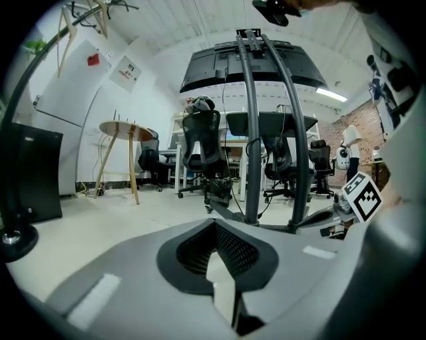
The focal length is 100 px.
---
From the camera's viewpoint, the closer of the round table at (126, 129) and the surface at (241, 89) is the round table at (126, 129).
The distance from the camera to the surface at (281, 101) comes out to two hundred thirty-eight centimetres.
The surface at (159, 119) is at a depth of two hundred six centimetres.
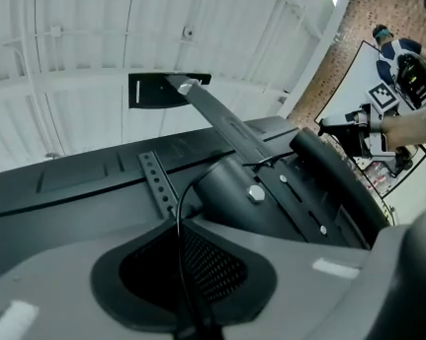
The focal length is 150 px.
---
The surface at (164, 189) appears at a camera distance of twenty-one centimetres.
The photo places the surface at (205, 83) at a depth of forty-three centimetres.
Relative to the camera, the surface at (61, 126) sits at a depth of ninety-eight centimetres.
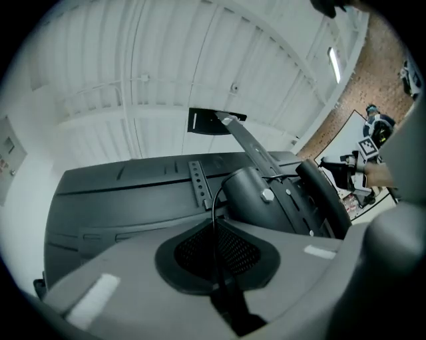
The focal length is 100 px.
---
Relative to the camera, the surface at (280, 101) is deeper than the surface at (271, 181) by one hundred thirty-seven centimetres.
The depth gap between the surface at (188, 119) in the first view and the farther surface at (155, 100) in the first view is sixty-four centimetres.
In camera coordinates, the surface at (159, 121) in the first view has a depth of two hundred nine centimetres.
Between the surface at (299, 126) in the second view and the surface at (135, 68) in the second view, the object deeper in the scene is the surface at (299, 126) in the second view.
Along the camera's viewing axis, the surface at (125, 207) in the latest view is sixteen centimetres out.
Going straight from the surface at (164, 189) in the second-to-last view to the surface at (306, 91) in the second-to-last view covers three hundred eighty-four centimetres.
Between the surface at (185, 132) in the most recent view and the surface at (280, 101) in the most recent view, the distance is one hundred ninety-five centimetres.
